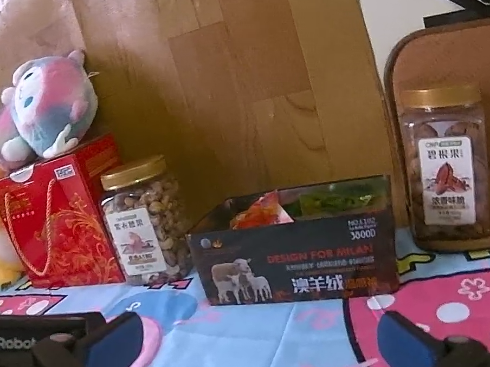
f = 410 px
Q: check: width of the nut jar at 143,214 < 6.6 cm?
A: nope
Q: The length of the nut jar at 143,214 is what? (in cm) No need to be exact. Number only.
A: 16
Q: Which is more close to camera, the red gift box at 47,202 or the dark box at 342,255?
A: dark box
